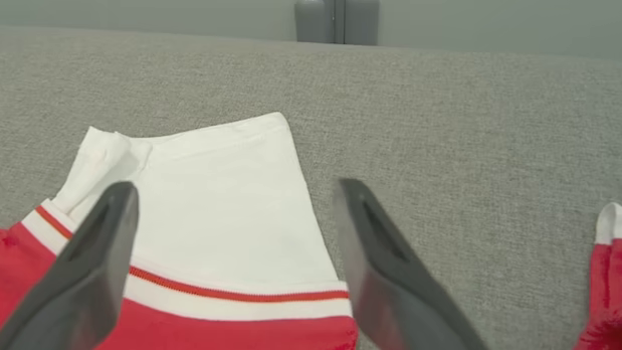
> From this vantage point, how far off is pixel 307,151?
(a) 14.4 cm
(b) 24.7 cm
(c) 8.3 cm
b
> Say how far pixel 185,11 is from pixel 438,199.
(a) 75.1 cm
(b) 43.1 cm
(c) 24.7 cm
b
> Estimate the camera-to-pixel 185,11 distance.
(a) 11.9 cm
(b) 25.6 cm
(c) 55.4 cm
c
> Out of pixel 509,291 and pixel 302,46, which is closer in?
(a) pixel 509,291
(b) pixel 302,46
a
